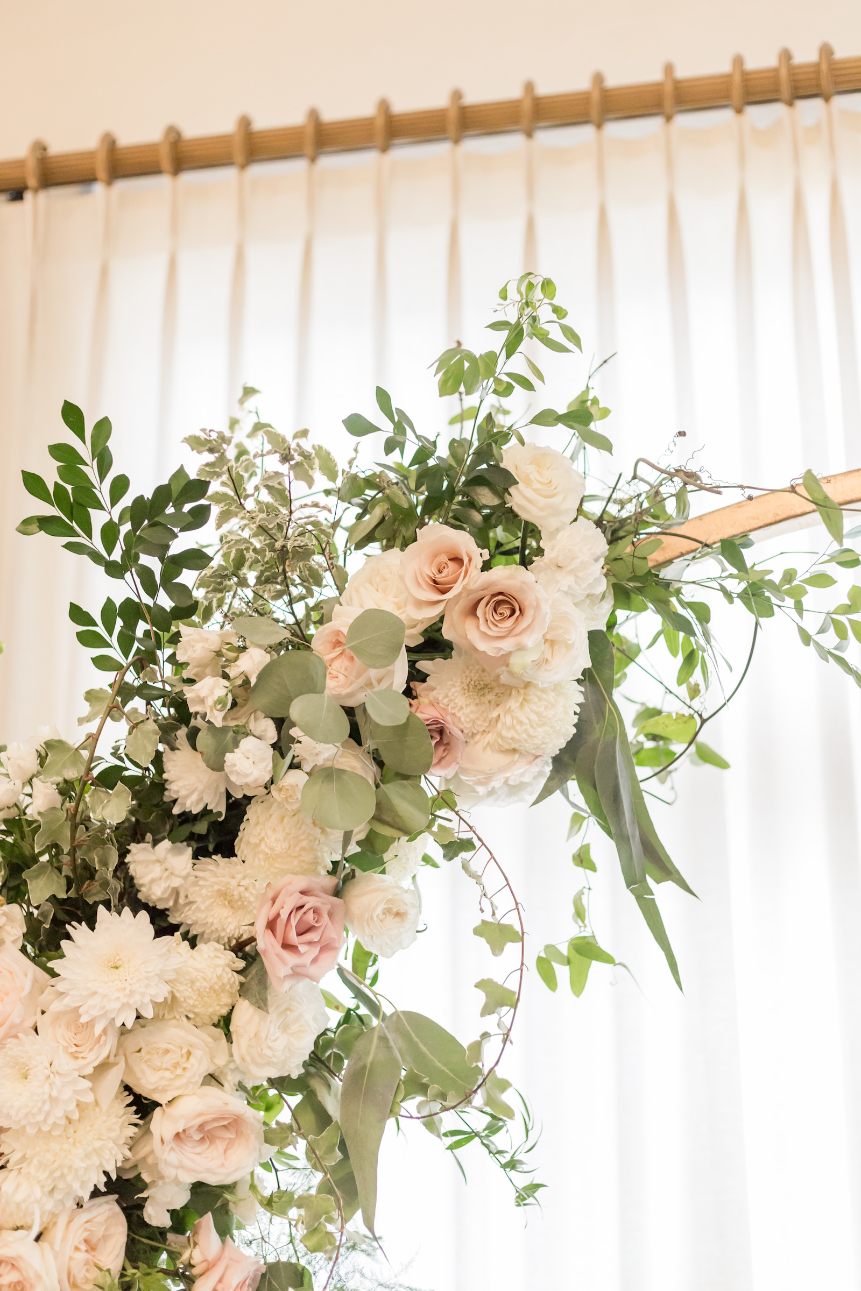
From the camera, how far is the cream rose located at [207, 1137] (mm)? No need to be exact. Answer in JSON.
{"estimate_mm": 990}
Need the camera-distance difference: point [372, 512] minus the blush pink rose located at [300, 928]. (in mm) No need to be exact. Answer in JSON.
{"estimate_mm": 154}
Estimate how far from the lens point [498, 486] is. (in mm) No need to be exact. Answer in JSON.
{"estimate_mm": 1103}
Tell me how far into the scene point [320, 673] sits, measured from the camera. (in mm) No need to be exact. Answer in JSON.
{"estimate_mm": 1002}
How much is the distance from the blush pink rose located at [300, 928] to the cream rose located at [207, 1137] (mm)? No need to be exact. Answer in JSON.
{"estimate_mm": 158}
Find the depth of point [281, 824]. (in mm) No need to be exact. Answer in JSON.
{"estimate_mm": 1052}
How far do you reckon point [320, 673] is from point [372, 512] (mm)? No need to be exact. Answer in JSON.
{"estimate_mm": 204}
